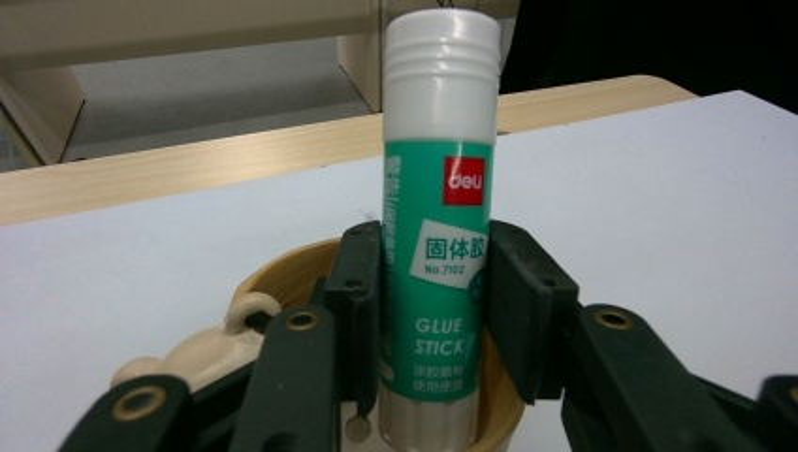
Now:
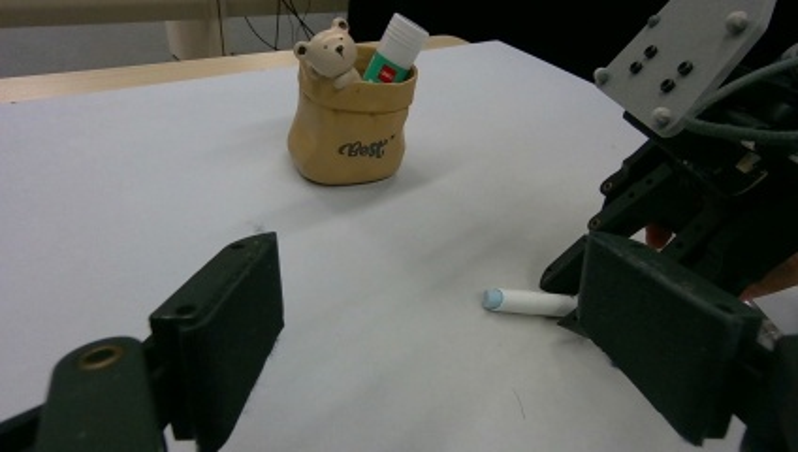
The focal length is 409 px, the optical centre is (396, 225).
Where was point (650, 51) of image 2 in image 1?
moved
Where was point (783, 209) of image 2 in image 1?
out of view
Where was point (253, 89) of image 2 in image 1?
[289, 211]
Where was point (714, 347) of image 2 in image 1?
on the gripper
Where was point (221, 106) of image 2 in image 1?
[222, 252]
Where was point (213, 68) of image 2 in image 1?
[278, 149]
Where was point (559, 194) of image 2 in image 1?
out of view
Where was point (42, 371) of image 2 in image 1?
out of view
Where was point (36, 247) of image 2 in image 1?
out of view
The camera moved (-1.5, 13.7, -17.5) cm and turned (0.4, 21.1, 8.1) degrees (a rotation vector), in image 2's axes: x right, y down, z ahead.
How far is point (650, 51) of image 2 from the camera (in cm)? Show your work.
Same point in image 1: it moved, so can't triangulate
Depth: about 16.3 cm
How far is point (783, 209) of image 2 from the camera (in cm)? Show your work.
Same point in image 1: out of view, so can't triangulate
Depth: about 14.7 cm
